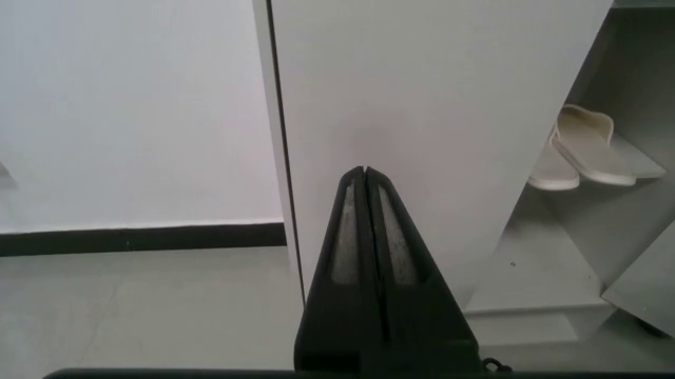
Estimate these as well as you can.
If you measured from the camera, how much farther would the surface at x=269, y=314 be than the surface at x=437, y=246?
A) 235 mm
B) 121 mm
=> A) 235 mm
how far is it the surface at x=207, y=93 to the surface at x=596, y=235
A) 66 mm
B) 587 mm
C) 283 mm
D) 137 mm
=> B) 587 mm
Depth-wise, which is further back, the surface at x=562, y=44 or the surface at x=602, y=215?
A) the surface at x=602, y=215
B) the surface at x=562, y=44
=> A) the surface at x=602, y=215
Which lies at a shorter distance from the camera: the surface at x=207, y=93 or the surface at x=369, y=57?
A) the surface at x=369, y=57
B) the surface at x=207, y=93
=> A) the surface at x=369, y=57
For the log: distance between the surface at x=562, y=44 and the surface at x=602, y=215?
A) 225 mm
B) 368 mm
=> B) 368 mm
